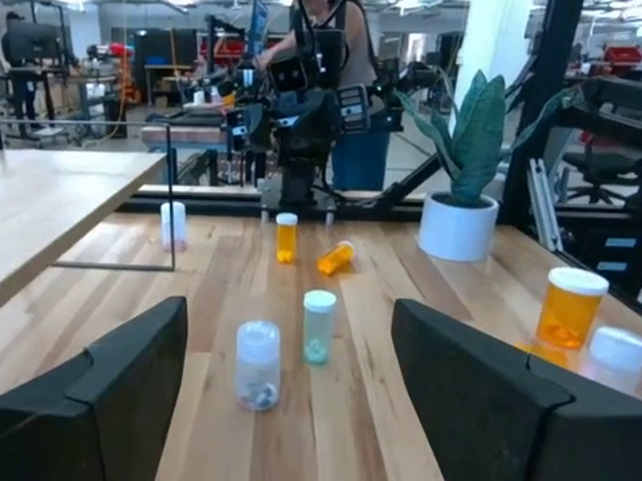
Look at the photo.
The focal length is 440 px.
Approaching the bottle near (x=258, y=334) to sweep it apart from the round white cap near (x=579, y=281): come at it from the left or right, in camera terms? Right
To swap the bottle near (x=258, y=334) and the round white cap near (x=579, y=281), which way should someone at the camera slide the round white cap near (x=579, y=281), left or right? Left
